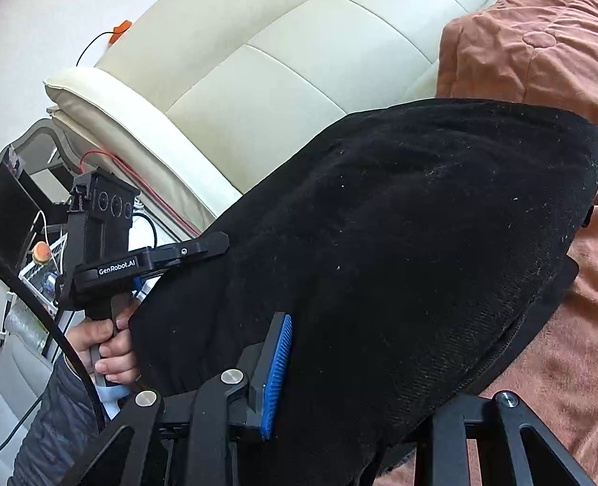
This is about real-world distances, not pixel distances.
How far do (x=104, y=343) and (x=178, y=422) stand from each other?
0.663ft

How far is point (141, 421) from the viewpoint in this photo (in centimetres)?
6.2

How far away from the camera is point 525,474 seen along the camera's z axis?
0.037 m

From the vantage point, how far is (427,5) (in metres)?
0.371

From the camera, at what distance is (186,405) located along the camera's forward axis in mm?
75

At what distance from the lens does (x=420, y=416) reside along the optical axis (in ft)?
0.223

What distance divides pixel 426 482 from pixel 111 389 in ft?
0.911

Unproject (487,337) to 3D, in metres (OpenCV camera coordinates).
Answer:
(0.057, 0.028, 0.074)

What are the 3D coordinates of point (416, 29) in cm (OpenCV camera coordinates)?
(18.2, -35.5, 37.2)

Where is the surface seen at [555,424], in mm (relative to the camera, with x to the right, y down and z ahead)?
(181, 131, 124)

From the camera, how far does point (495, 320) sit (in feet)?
0.245

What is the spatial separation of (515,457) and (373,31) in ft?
1.679

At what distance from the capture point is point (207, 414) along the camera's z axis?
0.222ft

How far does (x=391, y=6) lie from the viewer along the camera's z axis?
14.58 inches

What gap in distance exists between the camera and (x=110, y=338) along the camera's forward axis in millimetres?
214
